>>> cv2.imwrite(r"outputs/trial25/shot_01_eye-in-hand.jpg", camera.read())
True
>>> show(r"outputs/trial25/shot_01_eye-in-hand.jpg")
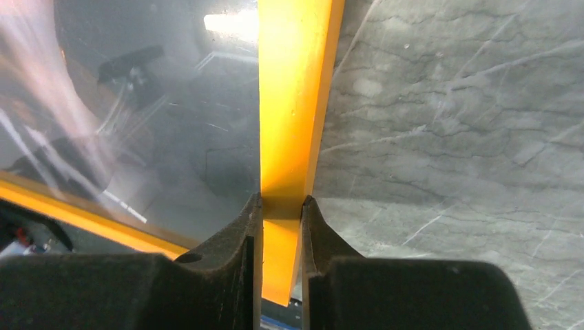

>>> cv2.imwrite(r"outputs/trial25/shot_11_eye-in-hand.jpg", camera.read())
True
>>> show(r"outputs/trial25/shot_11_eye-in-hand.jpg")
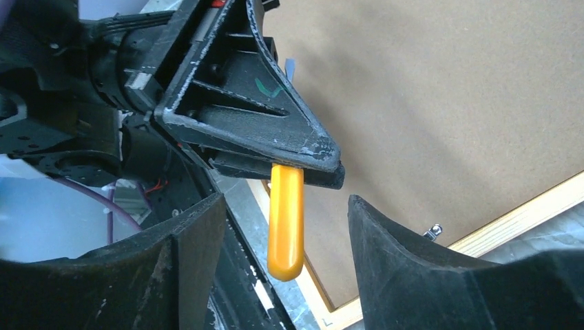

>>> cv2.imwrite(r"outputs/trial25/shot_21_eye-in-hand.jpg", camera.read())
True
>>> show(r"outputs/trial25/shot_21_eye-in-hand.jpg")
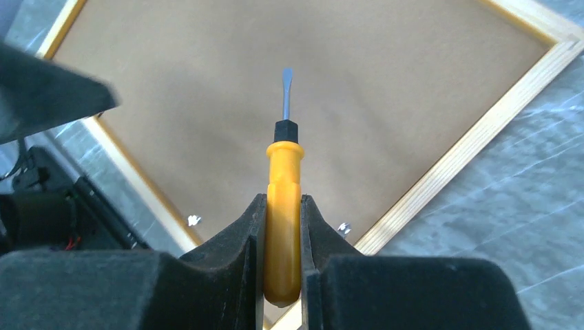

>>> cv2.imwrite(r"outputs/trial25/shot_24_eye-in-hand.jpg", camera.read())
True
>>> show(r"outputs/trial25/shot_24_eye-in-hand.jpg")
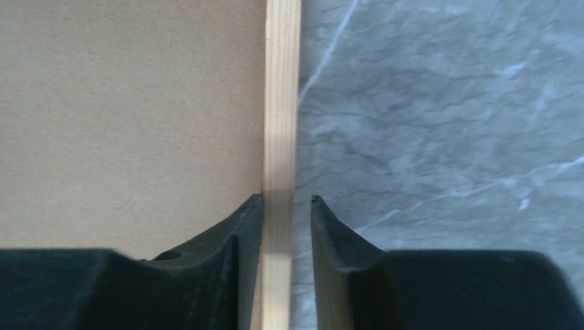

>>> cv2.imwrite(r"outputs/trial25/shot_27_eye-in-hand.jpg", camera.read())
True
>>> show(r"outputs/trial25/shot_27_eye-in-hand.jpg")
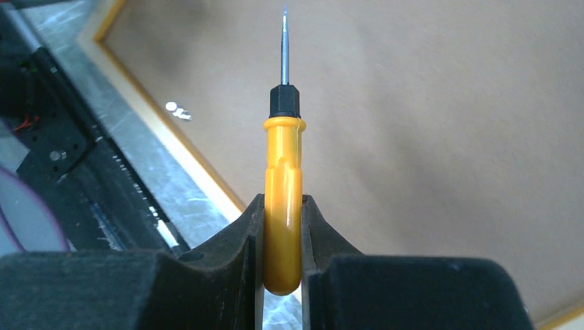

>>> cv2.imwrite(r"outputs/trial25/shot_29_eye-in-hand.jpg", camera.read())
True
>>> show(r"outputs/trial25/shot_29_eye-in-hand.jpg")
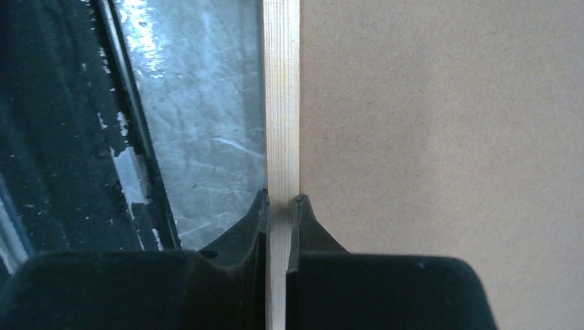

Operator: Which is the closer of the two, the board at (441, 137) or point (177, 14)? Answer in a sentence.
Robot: It looks like point (177, 14) is nearer.
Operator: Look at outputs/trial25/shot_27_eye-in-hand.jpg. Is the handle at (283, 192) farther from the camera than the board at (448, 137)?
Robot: No
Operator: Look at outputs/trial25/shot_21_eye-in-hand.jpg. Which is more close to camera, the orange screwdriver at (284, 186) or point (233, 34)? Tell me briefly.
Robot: The orange screwdriver at (284, 186).
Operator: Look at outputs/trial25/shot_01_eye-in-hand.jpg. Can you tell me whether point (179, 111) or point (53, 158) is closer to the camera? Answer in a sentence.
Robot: I'd say point (179, 111).
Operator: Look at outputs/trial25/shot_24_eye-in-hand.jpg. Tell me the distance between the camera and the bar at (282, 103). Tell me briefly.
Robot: 0.137 m, roughly.
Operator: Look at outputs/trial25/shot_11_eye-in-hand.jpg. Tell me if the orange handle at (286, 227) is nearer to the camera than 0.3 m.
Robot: Yes
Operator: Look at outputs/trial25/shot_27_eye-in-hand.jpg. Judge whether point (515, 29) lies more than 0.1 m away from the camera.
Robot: Yes
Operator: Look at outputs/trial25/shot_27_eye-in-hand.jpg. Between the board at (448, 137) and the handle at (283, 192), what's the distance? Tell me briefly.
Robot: Close to 0.142 m.
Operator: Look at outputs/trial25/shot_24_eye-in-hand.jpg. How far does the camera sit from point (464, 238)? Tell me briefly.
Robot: Around 0.188 m.
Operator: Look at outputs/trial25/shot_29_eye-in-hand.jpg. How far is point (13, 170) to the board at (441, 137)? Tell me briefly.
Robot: Best guess: 0.207 m.
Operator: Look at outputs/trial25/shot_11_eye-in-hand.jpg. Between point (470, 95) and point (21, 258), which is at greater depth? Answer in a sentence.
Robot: Point (21, 258) is deeper.
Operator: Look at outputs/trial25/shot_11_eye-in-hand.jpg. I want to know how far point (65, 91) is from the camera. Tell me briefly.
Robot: Somewhere near 0.196 m.
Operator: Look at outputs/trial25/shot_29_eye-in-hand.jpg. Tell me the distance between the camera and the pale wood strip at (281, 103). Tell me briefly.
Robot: About 0.136 m from the camera.
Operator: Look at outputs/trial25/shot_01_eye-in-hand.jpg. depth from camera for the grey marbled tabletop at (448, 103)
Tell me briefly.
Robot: About 0.102 m from the camera.
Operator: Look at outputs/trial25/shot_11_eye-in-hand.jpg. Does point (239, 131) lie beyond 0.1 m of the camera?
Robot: Yes
